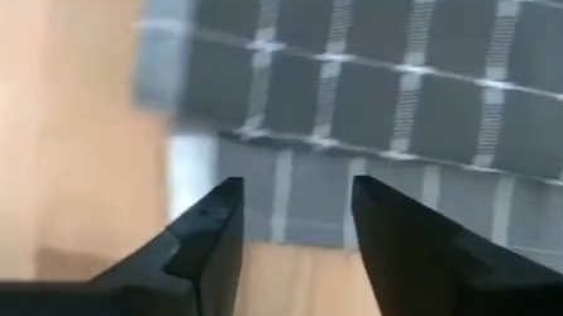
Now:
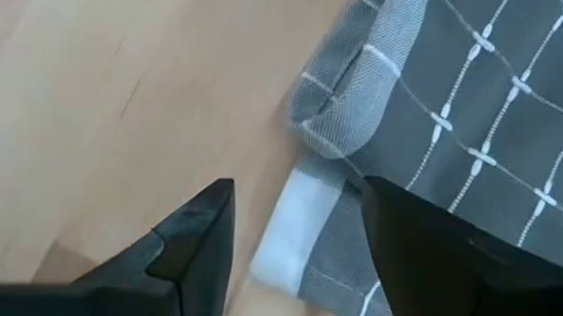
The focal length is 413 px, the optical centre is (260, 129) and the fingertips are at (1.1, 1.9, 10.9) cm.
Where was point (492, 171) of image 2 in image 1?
[351, 66]
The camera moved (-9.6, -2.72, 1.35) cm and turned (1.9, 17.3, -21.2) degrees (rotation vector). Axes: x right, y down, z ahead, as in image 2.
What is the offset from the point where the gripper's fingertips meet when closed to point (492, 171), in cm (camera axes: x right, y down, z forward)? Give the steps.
Same point in image 1: (351, 66)
Lens distortion: small
With the camera's turn undone = (351, 66) rotated by (-1.9, -17.3, 21.2) degrees = (241, 95)
Disparity in x = 241 - 492 = -251 px
Pixels from centre = 241 - 260 = -19 px
Depth = (focal length * move right - pixels from centre * move ahead) / disparity = (413 * (-9.6) - (-19) * 1.35) / (-251) = (-3964.8 - (-25.65)) / (-251) = -3939.15 / (-251) = 15.7 cm
Right of the camera = (x - centre x) * depth / focal length = (492 - 260) * 15.7 / 413 = 8.8 cm
Down from the camera = (y - centre y) * depth / focal length = (171 - 129) * 15.7 / 413 = 1.6 cm
From the fingertips = (right, down, depth) - fingertips = (8.8, 1.6, 15.7) - (1.1, 1.9, 10.9) = (7.7, -0.3, 4.8) cm
Between the fingers? no
